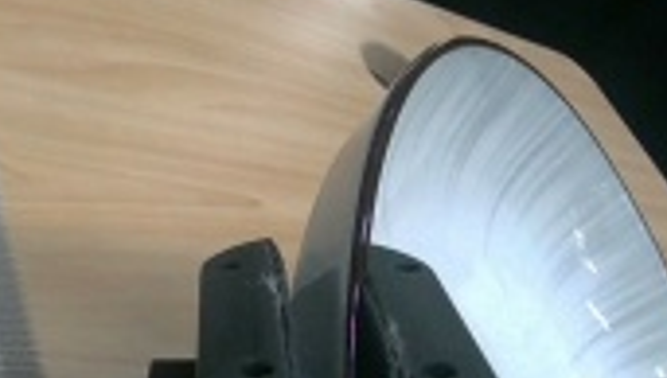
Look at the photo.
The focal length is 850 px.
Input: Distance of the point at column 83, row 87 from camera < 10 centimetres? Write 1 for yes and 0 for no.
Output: 0
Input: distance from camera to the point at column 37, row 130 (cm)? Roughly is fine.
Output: 27 centimetres
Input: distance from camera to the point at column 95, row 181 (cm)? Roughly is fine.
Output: 27 centimetres
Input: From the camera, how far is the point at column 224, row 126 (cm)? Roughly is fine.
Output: 33 centimetres
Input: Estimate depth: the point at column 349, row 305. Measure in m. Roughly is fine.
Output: 0.10 metres
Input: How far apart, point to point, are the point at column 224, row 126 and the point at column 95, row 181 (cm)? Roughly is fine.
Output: 8 centimetres
